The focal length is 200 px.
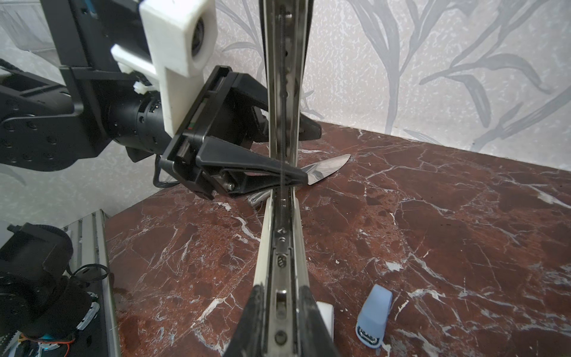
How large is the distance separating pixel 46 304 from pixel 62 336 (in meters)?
0.06

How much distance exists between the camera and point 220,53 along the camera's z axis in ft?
2.04

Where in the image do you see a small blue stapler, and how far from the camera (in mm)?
(374,315), 216 mm

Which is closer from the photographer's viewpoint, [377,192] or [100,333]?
[100,333]

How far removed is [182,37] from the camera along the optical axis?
8.9 centimetres

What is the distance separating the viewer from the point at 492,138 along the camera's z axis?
453 mm

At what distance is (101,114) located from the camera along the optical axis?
18.4 centimetres

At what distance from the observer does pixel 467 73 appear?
0.44 meters

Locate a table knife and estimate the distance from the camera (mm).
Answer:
(324, 167), 486 mm

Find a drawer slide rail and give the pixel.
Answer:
(285, 77)

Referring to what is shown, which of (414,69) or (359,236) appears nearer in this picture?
(359,236)

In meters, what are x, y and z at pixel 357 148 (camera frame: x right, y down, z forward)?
(0.220, -0.083, 0.557)

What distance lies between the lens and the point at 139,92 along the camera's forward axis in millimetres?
180

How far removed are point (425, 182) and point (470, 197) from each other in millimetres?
72

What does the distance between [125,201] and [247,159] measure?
0.61 metres

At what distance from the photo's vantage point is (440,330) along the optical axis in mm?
226

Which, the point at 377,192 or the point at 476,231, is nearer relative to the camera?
the point at 476,231

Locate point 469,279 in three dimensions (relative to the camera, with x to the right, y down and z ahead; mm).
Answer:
(249, 121, 261)

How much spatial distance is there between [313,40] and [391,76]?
284mm

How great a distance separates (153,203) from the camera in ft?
1.72
